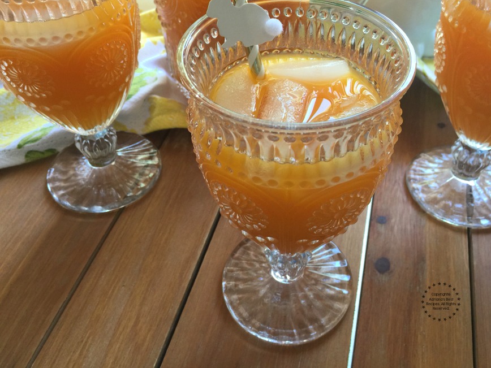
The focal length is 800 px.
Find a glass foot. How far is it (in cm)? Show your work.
Position in the image: (287, 299)
Opposite edges: (223, 292), (350, 297)
Apparent size = √((350 - 223)² + (297 - 292)²) = 127 px
Physical size ≈ 6.5 cm
Depth = focal length × physical size / apparent size = 800 × 6.5 / 127 = 40.9 cm
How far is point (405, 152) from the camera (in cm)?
49.2
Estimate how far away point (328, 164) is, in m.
0.323
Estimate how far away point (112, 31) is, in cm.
40.4
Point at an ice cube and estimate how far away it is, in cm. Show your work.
Position in the image: (310, 69)
Opposite edges: (266, 69), (349, 70)
Apparent size = √((349 - 266)² + (70 - 69)²) = 83 px
Physical size ≈ 3.8 cm
Depth = focal length × physical size / apparent size = 800 × 3.8 / 83 = 36.6 cm
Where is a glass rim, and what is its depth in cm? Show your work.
Position in the image: (301, 125)
Opposite edges: (181, 79), (415, 60)
Apparent size = √((415 - 181)² + (79 - 60)²) = 235 px
Physical size ≈ 9.4 cm
Depth = focal length × physical size / apparent size = 800 × 9.4 / 235 = 32.0 cm
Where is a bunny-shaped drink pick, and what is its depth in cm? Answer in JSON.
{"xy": [241, 18], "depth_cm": 33.7}
